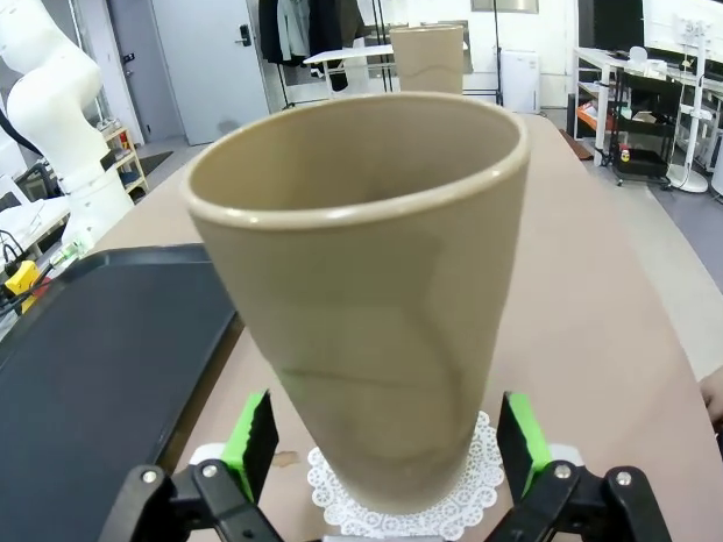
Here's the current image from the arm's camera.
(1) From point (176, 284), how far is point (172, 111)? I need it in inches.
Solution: ~193.4in
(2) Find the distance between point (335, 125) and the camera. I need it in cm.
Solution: ~12.4cm
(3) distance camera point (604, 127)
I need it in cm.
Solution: ~226.8cm
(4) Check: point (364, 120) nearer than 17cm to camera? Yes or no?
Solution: yes
